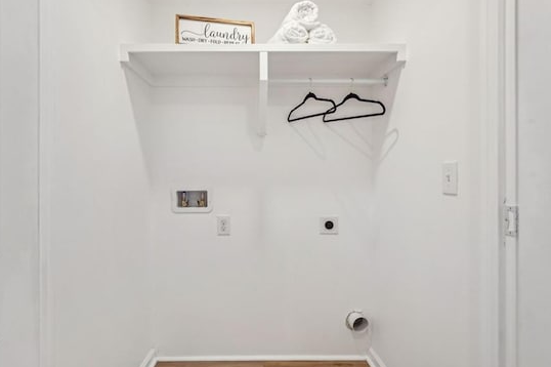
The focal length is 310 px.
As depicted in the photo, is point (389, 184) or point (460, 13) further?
point (389, 184)

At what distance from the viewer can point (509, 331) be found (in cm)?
95

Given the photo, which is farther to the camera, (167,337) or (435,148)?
(167,337)

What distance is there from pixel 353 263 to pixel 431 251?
664 millimetres

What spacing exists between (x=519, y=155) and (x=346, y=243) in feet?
3.62

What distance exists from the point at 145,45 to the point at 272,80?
25.2 inches

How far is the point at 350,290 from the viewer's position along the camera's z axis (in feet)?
6.22

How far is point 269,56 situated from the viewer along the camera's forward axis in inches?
60.0

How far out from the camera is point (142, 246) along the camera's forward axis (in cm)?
169

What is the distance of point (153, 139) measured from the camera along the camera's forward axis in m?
1.79

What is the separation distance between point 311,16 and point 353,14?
526mm

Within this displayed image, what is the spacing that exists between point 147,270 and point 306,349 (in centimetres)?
106

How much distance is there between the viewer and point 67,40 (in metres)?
0.97

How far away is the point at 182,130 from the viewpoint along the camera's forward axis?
180 centimetres

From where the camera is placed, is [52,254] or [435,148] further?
[435,148]

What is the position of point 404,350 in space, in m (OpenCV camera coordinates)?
(0.61, 0.79, 1.51)

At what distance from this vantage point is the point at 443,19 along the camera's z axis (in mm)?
1197

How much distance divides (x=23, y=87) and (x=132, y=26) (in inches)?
41.4

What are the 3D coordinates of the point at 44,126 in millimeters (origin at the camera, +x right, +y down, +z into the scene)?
(-652, -160, 828)

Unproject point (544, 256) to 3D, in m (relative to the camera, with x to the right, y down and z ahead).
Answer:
(0.69, 0.19, 0.84)

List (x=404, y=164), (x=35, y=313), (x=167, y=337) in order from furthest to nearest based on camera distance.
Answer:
(x=167, y=337), (x=404, y=164), (x=35, y=313)

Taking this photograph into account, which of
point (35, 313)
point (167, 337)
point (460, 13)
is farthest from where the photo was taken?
point (167, 337)

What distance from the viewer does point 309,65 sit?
5.41 ft
